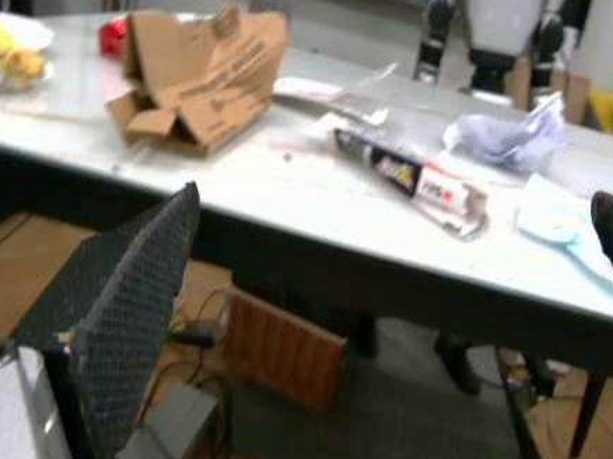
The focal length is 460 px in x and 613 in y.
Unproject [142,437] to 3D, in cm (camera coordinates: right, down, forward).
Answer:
(-38.6, 36.8, 113.6)

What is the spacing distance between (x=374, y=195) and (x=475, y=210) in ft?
0.290

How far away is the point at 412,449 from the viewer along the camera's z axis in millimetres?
1140

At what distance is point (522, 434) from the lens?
1247mm

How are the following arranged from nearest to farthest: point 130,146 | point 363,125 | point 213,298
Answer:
point 130,146, point 363,125, point 213,298

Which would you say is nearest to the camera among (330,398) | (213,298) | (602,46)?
(330,398)

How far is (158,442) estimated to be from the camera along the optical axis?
1134mm

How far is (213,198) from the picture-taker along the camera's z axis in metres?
0.346

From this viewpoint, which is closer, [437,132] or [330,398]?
[437,132]

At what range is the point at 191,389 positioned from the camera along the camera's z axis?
1.276m

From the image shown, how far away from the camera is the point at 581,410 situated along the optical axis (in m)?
1.149

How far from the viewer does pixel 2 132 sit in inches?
14.66

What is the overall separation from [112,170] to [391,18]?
2.375 meters

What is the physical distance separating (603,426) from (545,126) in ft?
4.379

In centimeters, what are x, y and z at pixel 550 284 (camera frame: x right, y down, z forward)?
(18.5, 3.1, 32.9)

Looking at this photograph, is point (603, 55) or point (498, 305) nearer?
point (498, 305)

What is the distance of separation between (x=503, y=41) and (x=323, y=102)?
2.203 ft

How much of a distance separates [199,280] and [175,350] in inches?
13.16

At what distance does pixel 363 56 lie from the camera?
254.0cm

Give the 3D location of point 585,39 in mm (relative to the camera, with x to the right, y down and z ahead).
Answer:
(1518, -770, 2280)

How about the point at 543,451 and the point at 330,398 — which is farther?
the point at 543,451

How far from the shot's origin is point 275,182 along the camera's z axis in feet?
1.277

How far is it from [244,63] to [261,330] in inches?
28.82
